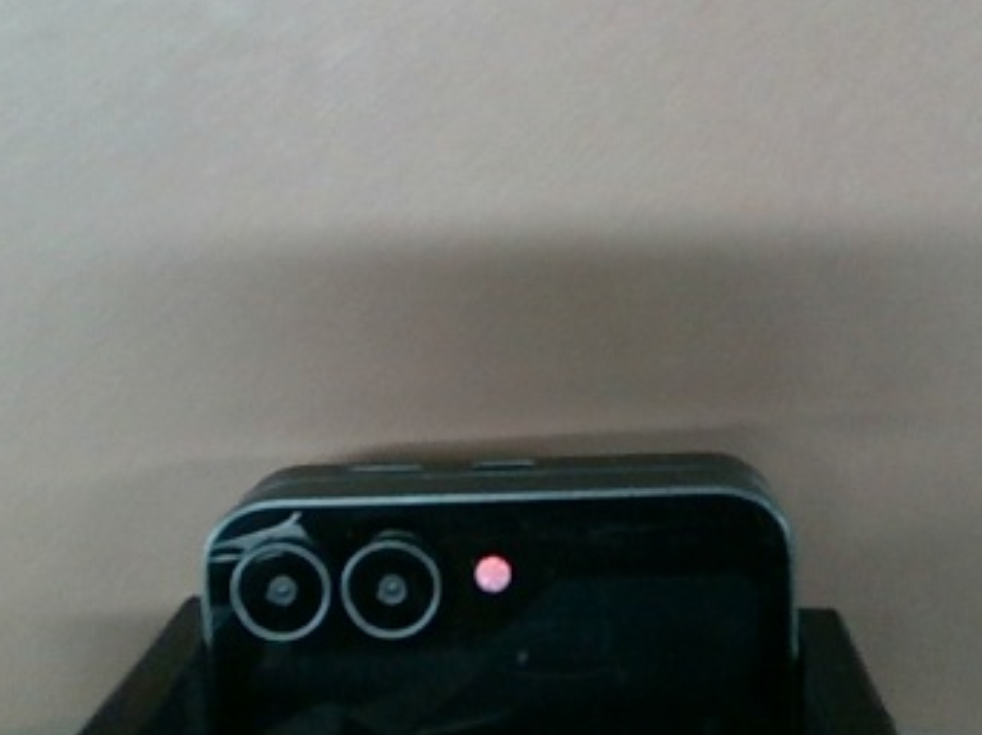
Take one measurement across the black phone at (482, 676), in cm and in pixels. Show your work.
True span ≈ 6.8 cm
Edges: (218, 682), (797, 670)
Apparent span = sqrt((797 - 218)^2 + (682 - 670)^2) = 579 px
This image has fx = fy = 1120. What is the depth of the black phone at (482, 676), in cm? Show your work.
Depth = focal length * true span / apparent span = 1120 * 6.8 / 579 = 13.2 cm
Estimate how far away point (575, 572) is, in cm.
12.9
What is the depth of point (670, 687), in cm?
13.0
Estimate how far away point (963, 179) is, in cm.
17.0
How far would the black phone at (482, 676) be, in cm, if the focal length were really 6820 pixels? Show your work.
Depth = focal length * true span / apparent span = 6820 * 6.8 / 579 = 80.1 cm
